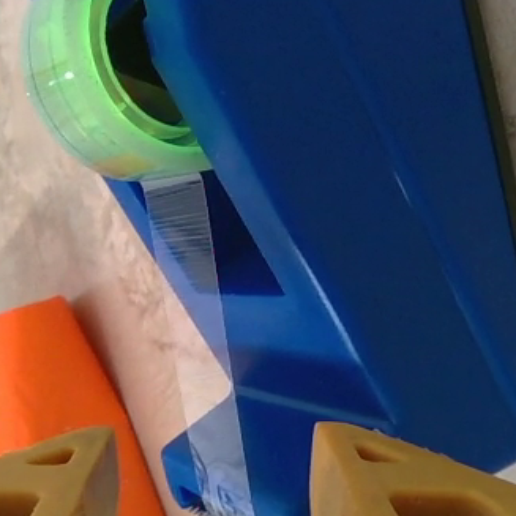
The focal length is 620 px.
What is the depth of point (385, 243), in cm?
10.4
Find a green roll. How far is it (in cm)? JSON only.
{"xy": [90, 74], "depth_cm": 9.4}
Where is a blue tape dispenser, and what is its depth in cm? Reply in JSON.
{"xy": [341, 139], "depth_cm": 10.0}
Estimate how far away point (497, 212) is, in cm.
11.7
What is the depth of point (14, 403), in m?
0.284
